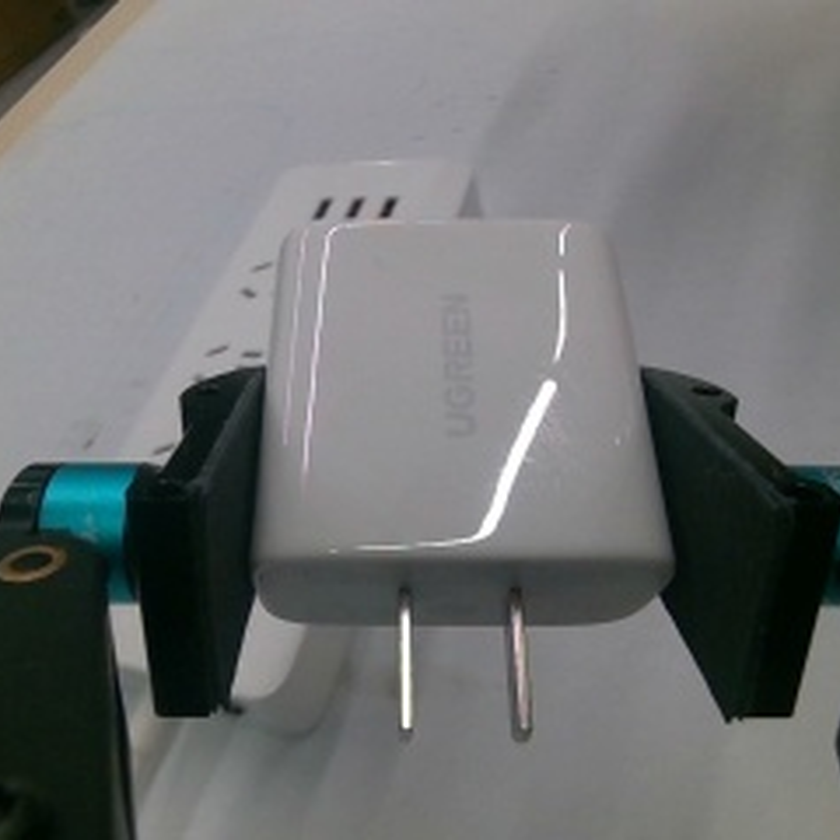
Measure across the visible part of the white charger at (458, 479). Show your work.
Actual size ≈ 4.6 cm
Edges: (260, 479), (656, 479)
Apparent size = 656 − 260 = 396 px
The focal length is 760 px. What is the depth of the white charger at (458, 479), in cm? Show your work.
Distance = focal length × actual size ÷ apparent size = 760 × 4.6 ÷ 396 = 8.8 cm
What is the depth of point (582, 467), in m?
0.087
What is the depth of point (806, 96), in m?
0.315
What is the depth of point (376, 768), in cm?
19.8
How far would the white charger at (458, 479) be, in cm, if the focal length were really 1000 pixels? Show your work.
Distance = focal length × actual size ÷ apparent size = 1000 × 4.6 ÷ 396 = 11.6 cm
